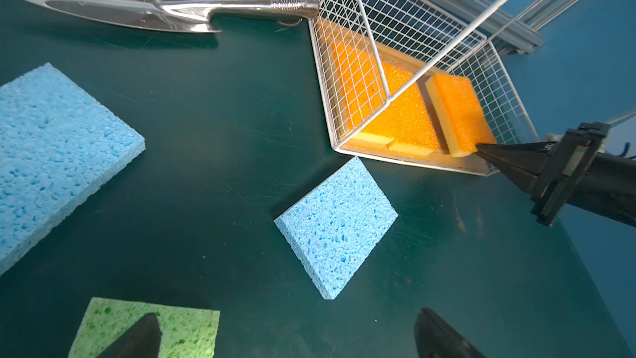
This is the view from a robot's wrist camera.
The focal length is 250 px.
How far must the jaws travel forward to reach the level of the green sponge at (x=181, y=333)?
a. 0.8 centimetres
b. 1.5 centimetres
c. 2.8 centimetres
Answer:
c. 2.8 centimetres
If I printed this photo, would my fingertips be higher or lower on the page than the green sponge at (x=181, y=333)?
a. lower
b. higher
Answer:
b. higher
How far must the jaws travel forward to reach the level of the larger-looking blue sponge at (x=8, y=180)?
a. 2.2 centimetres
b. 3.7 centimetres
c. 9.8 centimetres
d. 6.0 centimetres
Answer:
d. 6.0 centimetres
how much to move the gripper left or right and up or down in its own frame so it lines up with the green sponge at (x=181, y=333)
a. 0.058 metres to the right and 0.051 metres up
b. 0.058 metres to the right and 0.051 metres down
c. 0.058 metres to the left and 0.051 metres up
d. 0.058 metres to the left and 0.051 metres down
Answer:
d. 0.058 metres to the left and 0.051 metres down
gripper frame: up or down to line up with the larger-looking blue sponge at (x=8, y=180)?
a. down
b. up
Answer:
b. up
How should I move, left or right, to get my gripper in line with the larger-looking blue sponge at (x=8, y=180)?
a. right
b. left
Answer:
b. left
